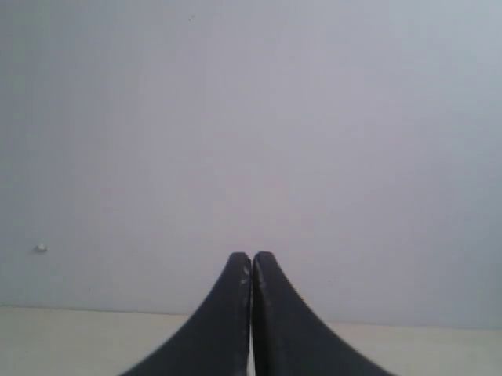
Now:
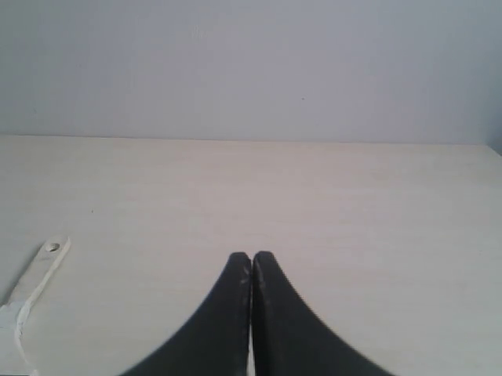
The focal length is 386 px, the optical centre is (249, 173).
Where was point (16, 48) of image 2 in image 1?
[87, 239]
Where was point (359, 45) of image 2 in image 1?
[388, 240]
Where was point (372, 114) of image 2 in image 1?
[407, 300]
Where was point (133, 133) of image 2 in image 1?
[179, 310]
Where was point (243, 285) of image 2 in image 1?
on the gripper
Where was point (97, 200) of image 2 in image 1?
out of view
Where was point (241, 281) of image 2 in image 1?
on the gripper
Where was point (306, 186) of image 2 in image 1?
out of view
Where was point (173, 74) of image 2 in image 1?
[219, 260]
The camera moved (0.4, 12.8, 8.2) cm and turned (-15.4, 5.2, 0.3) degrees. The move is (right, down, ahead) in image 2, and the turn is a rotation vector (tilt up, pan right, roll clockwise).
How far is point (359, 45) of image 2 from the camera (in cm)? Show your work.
In image 1: (388, 240)
Lens distortion: small
Corrected for the turn = (388, 240) rotated by (15.4, -5.2, -0.3) degrees = (348, 134)
Disparity in y = 134 − 45 = 89 px
Pixels from centre = 134 − 173 = -39 px
Depth = (focal length × move down − pixels from centre × move ahead) / disparity = (386 × 12.8 − (-39) × 8.2) / 89 = (4940.8 − (-319.8)) / 89 = 5260.6 / 89 = 59.1 cm
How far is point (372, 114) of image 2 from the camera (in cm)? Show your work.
In image 1: (407, 300)
Lens distortion: small
Corrected for the turn = (407, 300) rotated by (15.4, -5.2, -0.3) degrees = (361, 189)
Disparity in y = 189 − 114 = 75 px
Pixels from centre = 189 − 173 = 16 px
Depth = (focal length × move down − pixels from centre × move ahead) / disparity = (386 × 12.8 − 16 × 8.2) / 75 = (4940.8 − 131.2) / 75 = 4809.6 / 75 = 64.1 cm
